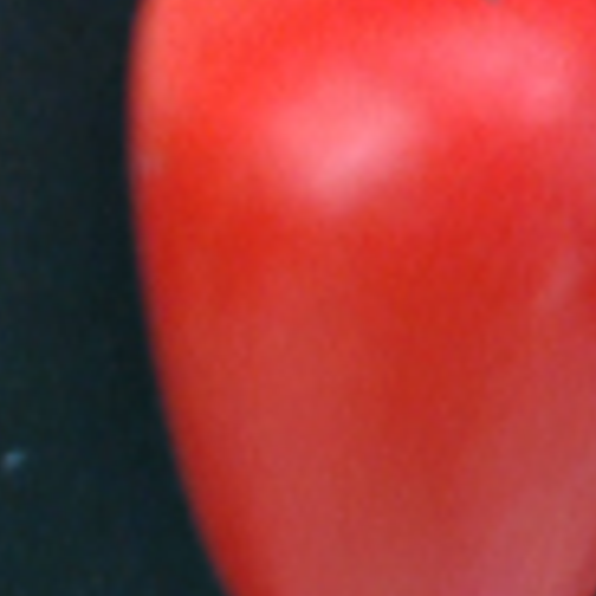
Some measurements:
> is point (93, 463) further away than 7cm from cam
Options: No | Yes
Yes
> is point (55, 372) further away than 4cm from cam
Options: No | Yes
Yes
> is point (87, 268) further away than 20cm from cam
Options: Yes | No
No
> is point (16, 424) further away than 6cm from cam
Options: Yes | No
Yes
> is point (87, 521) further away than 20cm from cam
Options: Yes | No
No
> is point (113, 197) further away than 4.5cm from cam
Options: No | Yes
Yes
